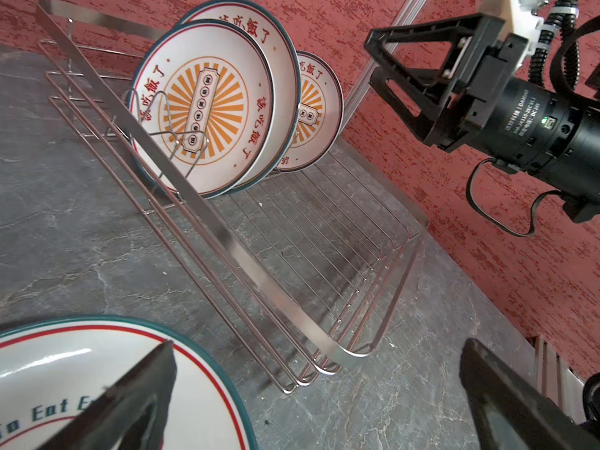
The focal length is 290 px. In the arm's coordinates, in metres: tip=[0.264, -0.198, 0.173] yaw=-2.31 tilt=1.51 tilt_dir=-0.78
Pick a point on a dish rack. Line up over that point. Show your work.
Dish rack: at (297, 253)
Spot straight below the gripper: below the picture
Offset right in the picture ~ 0.069 m
Offset up in the picture ~ 0.237 m
Picture right, in the arm's axes = (cos(yaw), sin(yaw)) = (cos(-2.31), sin(-2.31)) = (-0.674, -0.739)
Picture up, in the arm's axes = (-sin(yaw), cos(yaw)) = (0.739, -0.674)
Move = offset right * picture right + offset up * picture up = 0.069 * (-0.674, -0.739) + 0.237 * (0.739, -0.674) = (0.129, -0.211) m
New position = tip + move = (0.264, -0.198) + (0.129, -0.211) = (0.393, -0.409) m
Length of the move = sqrt(0.129**2 + (-0.211)**2) = 0.247 m
Lined up to begin with (within 0.02 m)? 0.247 >= 0.02, so no
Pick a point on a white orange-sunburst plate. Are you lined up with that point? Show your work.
White orange-sunburst plate: at (206, 47)
Spot straight below the gripper: below the picture
Offset right in the picture ~ -0.130 m
Offset up in the picture ~ 0.293 m
Picture right, in the arm's axes = (cos(yaw), sin(yaw)) = (cos(-2.31), sin(-2.31)) = (-0.674, -0.739)
Picture up, in the arm's axes = (-sin(yaw), cos(yaw)) = (0.739, -0.674)
Move = offset right * picture right + offset up * picture up = -0.130 * (-0.674, -0.739) + 0.293 * (0.739, -0.674) = (0.304, -0.101) m
New position = tip + move = (0.264, -0.198) + (0.304, -0.101) = (0.568, -0.299) m
Length of the move = sqrt(0.304**2 + (-0.101)**2) = 0.320 m
Lined up (within 0.02 m)? 0.320 >= 0.02, so no
